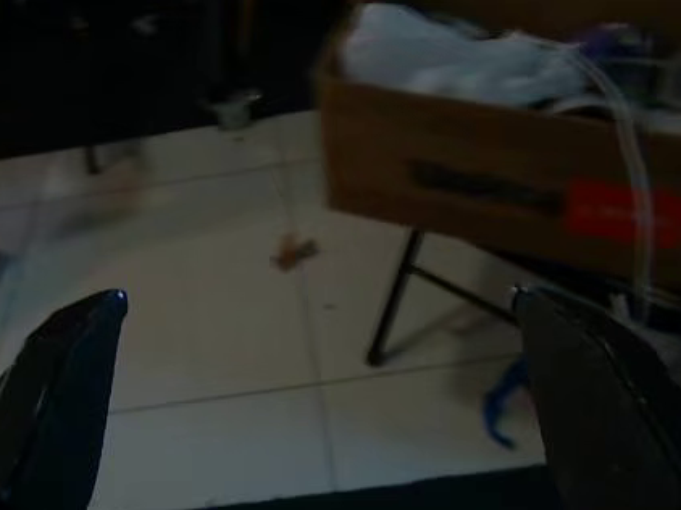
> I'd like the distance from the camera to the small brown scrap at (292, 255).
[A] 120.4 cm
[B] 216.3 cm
A
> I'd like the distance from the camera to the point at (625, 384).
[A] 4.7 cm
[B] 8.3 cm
B
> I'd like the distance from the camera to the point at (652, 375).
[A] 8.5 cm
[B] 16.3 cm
A
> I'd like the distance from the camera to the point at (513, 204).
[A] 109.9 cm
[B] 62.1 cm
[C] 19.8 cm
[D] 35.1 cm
B
